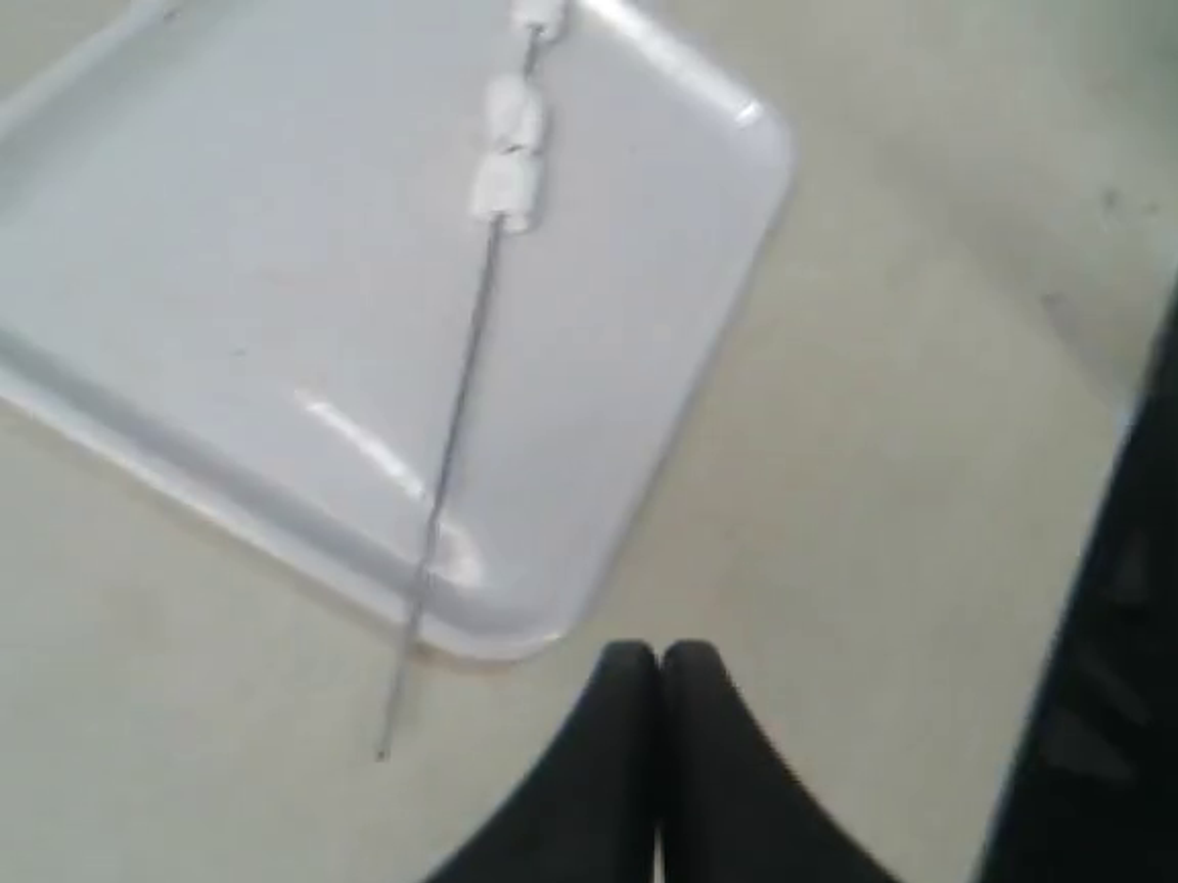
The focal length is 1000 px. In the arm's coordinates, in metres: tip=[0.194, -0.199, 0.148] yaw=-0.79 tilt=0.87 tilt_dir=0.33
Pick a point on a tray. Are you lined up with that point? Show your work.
Tray: at (677, 227)
Going straight down, the gripper lands at: (356, 799)
Gap right in the image ≈ 0.103 m
Gap up in the image ≈ 0.216 m
Image right, in the arm's axes = (cos(yaw), sin(yaw)) = (cos(-0.79), sin(-0.79)) = (0.704, -0.710)
Image up, in the arm's axes = (-sin(yaw), cos(yaw)) = (0.710, 0.704)
Move = gap right * image right + gap up * image up = 0.103 * (0.704, -0.710) + 0.216 * (0.710, 0.704) = (0.226, 0.079) m
Goal = tip + move = (0.194, -0.199) + (0.226, 0.079) = (0.420, -0.120) m
Distance to move = sqrt(0.226^2 + 0.079^2) = 0.239 m
Lined up (within 0.02 m)? 0.239 >= 0.02, so no
